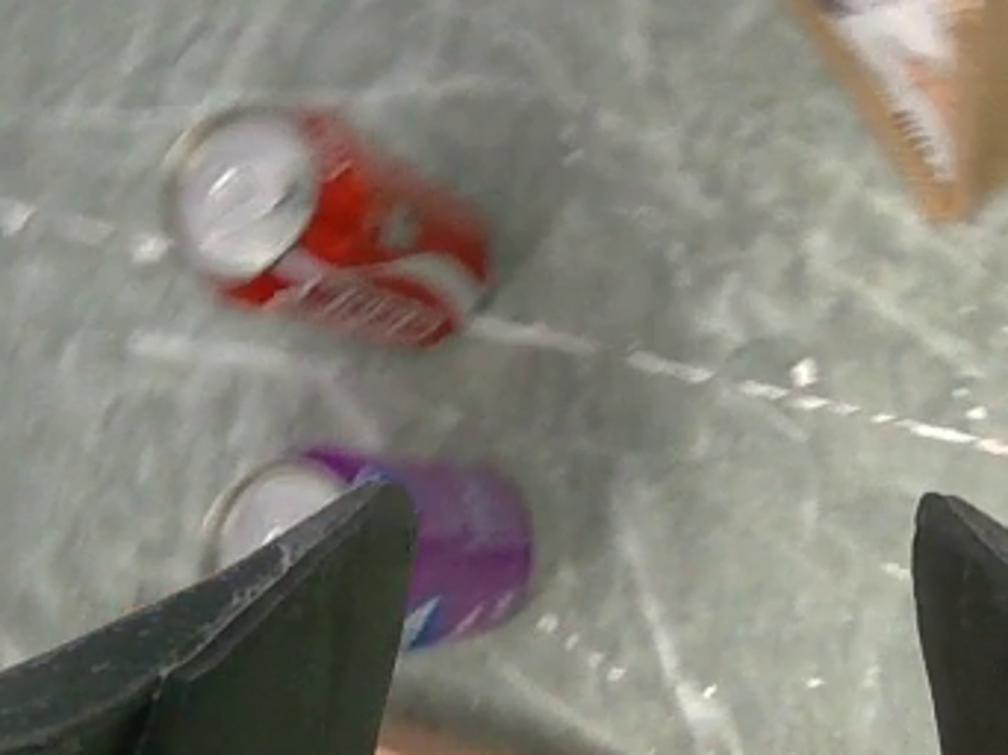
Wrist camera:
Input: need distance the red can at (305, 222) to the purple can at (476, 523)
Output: 10.9 centimeters
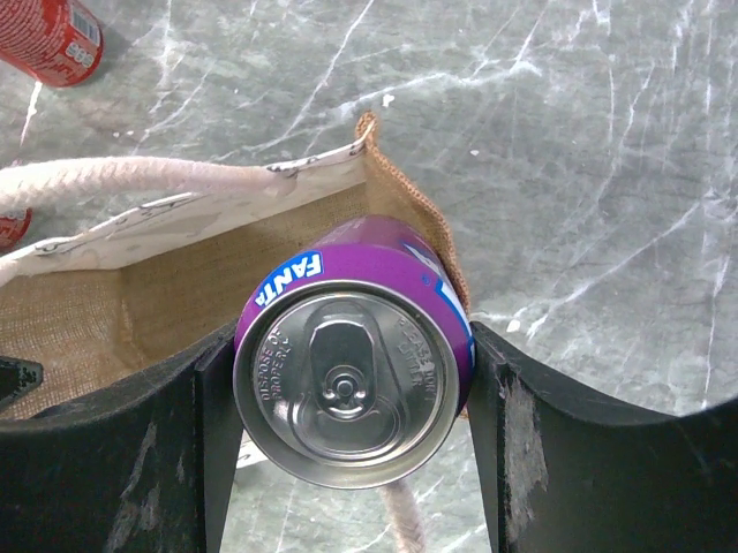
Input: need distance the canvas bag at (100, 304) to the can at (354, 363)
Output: 25.8 centimeters
